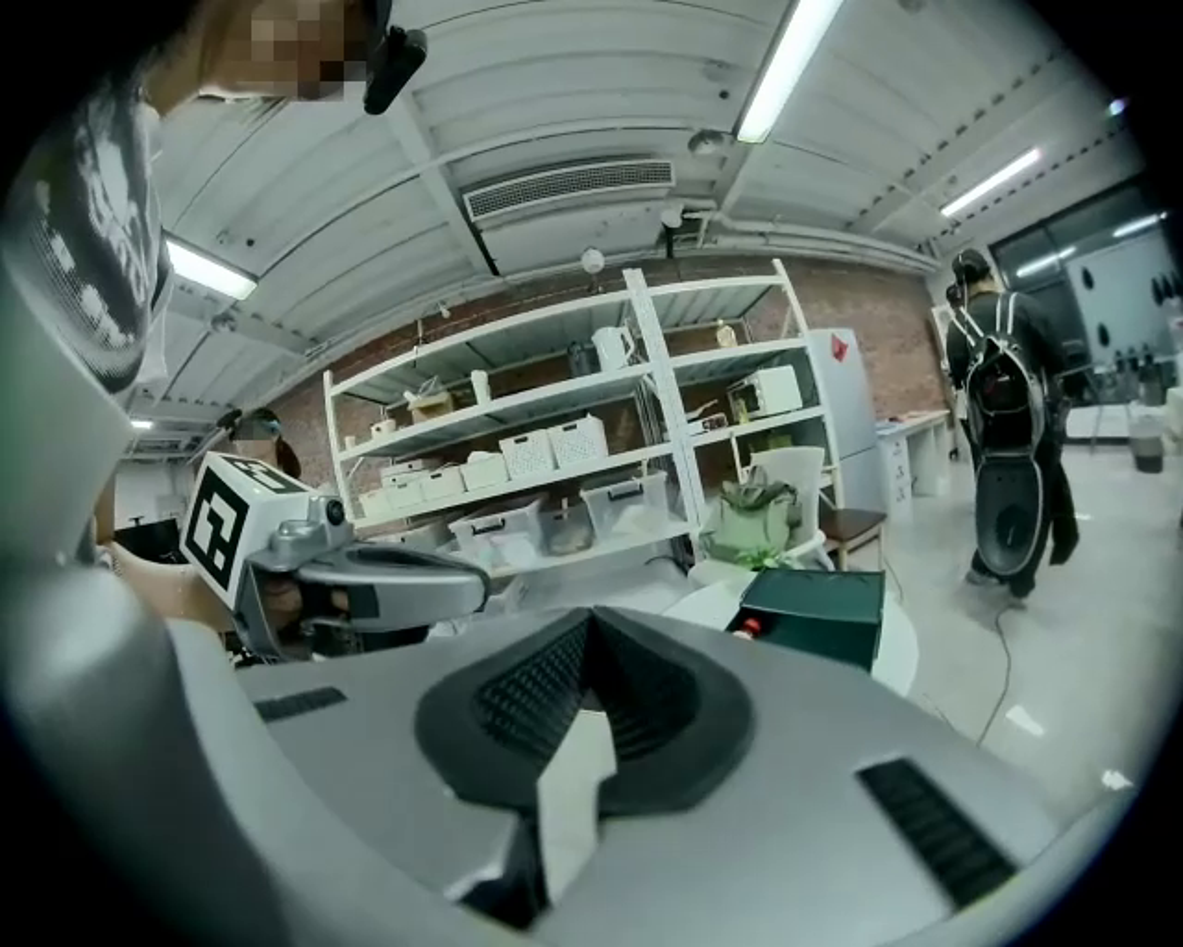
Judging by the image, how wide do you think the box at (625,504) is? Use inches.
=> 15
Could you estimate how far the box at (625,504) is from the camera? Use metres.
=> 1.32
